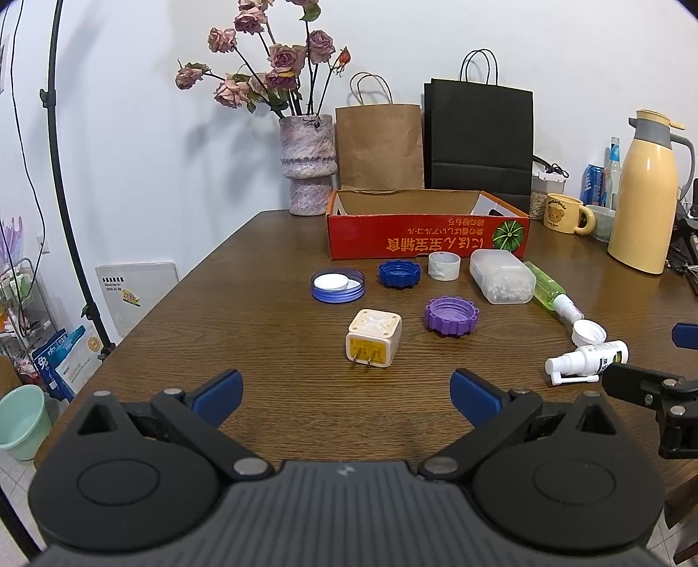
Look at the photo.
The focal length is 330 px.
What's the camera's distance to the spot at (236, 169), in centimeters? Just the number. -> 85.0
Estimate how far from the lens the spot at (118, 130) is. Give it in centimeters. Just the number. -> 78.8
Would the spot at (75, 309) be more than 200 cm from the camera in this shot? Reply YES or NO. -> NO
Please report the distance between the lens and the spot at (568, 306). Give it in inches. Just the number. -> 12.4
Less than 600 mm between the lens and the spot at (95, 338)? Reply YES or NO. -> NO
